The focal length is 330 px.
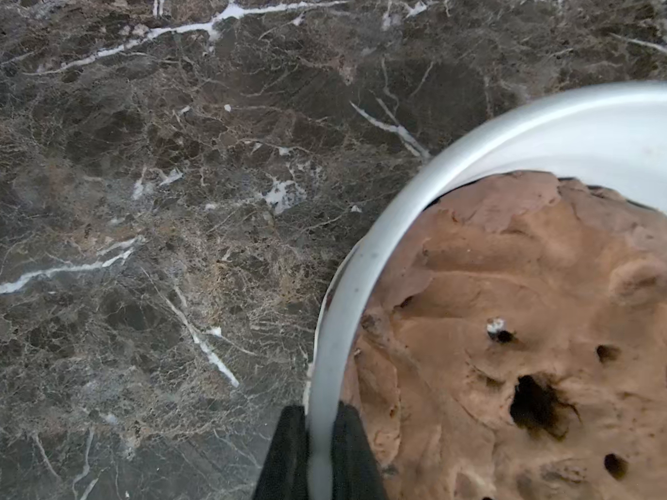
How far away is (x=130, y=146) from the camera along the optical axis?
0.270m

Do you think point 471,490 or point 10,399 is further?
point 10,399

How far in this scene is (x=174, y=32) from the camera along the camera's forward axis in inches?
10.99

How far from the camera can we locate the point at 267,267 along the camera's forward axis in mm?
263

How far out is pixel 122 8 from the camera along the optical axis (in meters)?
0.281

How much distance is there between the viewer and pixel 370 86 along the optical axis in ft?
0.907

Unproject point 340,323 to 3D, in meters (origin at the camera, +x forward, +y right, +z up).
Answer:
(0.089, 0.002, -0.018)

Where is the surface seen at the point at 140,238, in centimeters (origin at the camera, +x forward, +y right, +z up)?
(26.4, -15.7, 0.9)

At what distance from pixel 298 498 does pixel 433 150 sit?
0.253m

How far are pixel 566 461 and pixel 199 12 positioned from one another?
1.215ft

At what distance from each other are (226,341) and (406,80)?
0.816ft

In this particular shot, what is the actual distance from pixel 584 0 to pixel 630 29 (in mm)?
45

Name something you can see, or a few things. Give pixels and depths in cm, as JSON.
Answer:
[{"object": "brown soil mound", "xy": [574, 346], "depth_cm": 13.1}]

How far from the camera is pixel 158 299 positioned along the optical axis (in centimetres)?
26.0

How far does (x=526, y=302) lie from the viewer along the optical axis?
0.135 m

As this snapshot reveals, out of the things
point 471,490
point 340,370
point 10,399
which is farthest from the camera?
point 10,399

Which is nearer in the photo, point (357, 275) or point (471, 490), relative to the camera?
point (357, 275)

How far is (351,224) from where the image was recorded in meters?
0.267
